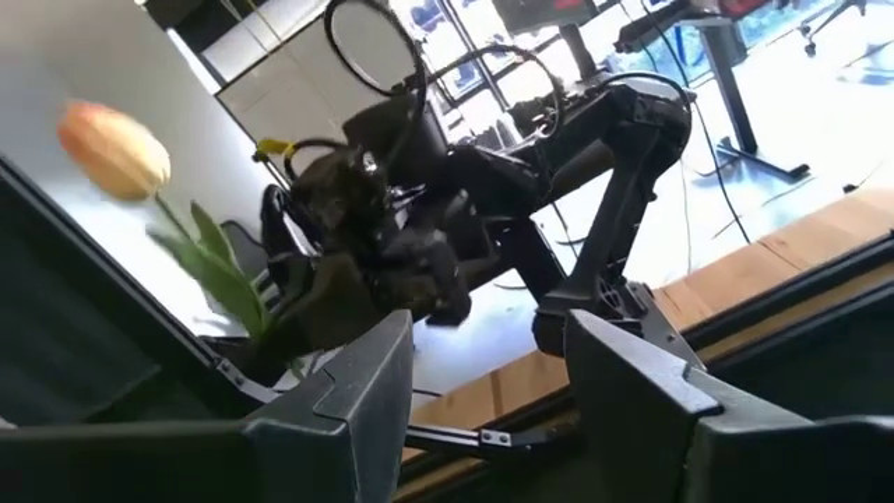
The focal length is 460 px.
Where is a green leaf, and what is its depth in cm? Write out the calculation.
Position in the image: (218, 277)
Opposite edges: (202, 286), (225, 262)
Size in the image = √((225 − 202)² + (286 − 262)²) = 33 px
Actual size ≈ 1.8 cm
Depth = focal length × actual size / size in the image = 460 × 1.8 / 33 = 25.1 cm
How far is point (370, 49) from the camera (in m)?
2.653
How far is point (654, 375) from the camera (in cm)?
7.2
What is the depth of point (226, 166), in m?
3.284
